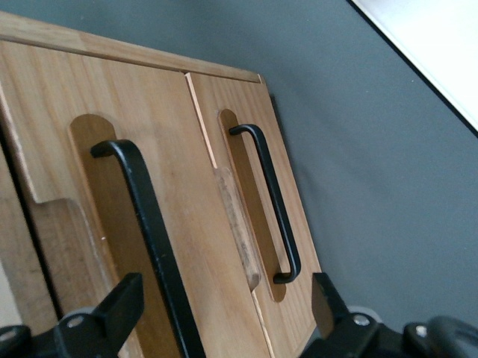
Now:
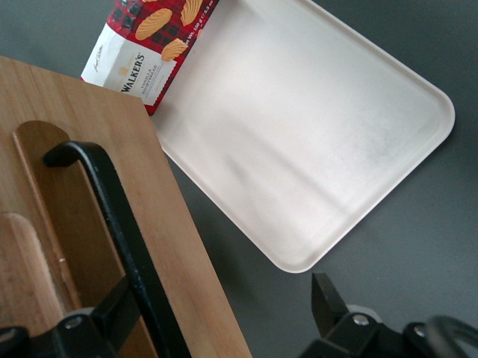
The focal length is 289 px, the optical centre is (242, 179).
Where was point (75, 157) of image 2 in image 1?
moved
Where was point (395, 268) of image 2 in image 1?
out of view
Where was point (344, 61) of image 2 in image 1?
out of view
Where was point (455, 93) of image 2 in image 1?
out of view
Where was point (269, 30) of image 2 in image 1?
out of view
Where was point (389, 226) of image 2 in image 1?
out of view
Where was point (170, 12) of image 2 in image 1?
out of view
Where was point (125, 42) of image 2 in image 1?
out of view
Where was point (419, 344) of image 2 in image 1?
on the gripper
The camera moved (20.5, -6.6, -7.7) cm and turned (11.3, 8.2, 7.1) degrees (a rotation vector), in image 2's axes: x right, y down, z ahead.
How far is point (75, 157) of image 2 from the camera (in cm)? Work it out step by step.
Same point in image 1: it moved, so can't triangulate
Depth ~ 14.5 cm
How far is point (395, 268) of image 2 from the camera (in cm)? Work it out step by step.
Same point in image 1: out of view, so can't triangulate
Depth ~ 33.1 cm
